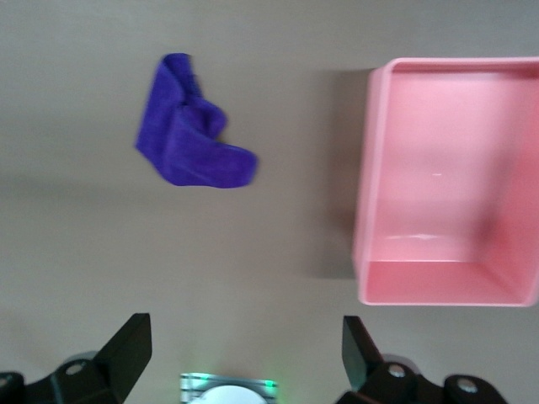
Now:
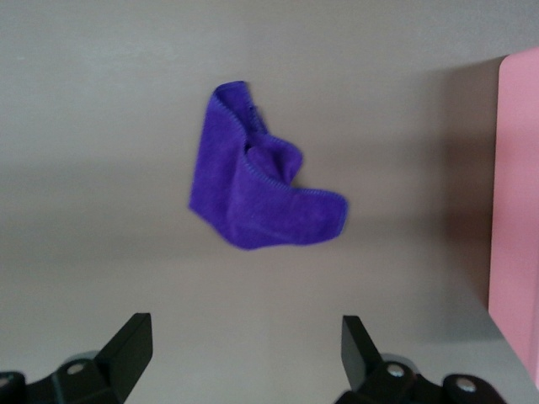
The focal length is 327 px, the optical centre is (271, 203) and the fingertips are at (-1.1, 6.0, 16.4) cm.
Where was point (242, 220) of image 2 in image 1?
[173, 161]
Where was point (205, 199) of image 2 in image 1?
[148, 141]
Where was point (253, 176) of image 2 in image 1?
[184, 127]
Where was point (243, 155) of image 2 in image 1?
[179, 110]
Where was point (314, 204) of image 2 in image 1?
[231, 157]
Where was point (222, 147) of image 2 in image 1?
[165, 103]
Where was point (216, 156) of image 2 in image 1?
[160, 109]
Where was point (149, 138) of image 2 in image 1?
[109, 87]
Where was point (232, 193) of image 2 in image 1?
[168, 139]
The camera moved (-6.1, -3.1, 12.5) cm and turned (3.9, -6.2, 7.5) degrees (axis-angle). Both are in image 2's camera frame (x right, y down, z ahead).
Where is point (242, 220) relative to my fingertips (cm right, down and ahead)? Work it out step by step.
Same point in image 1: (173, 161)
Lens distortion: small
Corrected for the turn = (173, 161) rotated by (-3.9, 6.2, -7.5) degrees = (208, 195)
Shift in x = 208 − 242 = -34 px
Pixels from centre = 208 − 271 = -63 px
Depth = (focal length × move right − pixels from centre × move ahead) / shift = (327 × (-6.1) − (-63) × 12.5) / (-34) = (-1994.7 − (-787.5)) / (-34) = -1207.2 / (-34) = 35.5 cm
Right of the camera = (x − centre x) × depth / focal length = (242 − 271) × 35.5 / 327 = -3.1 cm
Down from the camera = (y − centre y) × depth / focal length = (220 − 203) × 35.5 / 327 = 1.8 cm
From the fingertips = (right, down, depth) − fingertips = (-3.1, 1.8, 35.5) − (-1.1, 6.0, 16.4) = (-2.0, -4.2, 19.1) cm
Between the fingers? no
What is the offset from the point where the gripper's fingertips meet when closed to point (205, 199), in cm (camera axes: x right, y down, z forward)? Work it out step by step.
Same point in image 1: (148, 141)
Lens distortion: small, but the parallax is too slight for a reliable depth
Estimated depth ≈ 36.7 cm
Right of the camera = (x − centre x) × depth / focal length = (205 − 271) × 36.7 / 327 = -7.4 cm
Down from the camera = (y − centre y) × depth / focal length = (199 − 203) × 36.7 / 327 = -0.4 cm
From the fingertips = (right, down, depth) − fingertips = (-7.4, -0.4, 36.7) − (-1.1, 6.0, 16.4) = (-6.3, -6.4, 20.3) cm
Between the fingers? no
